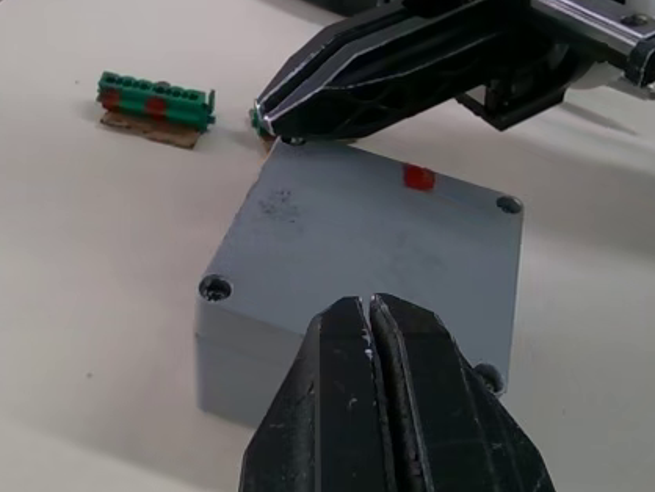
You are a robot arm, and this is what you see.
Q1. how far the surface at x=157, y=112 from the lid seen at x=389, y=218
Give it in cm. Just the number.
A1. 13.5

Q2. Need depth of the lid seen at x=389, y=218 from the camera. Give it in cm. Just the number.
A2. 17.6

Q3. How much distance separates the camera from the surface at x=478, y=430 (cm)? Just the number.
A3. 6.5

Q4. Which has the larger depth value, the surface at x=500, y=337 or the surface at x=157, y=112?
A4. surface at x=157, y=112

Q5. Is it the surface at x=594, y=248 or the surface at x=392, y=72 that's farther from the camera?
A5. surface at x=594, y=248

